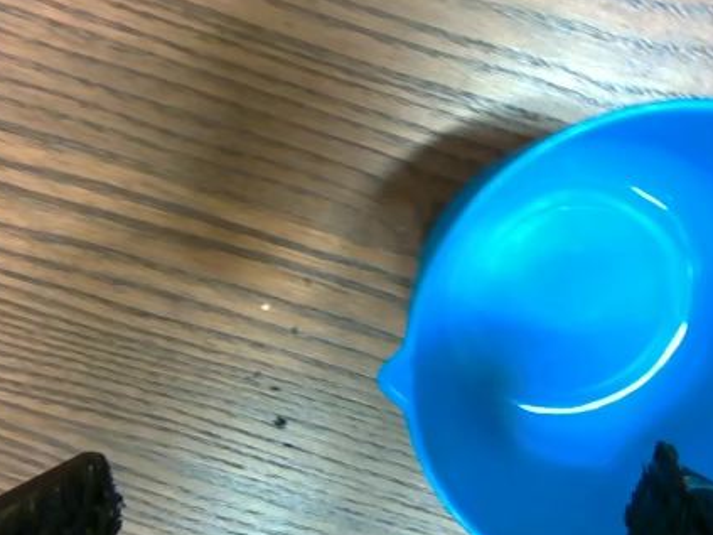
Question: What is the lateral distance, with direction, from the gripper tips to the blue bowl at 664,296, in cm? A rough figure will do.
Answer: Right: 7 cm.

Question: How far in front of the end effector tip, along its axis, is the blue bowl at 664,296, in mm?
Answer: Approx. 49 mm.

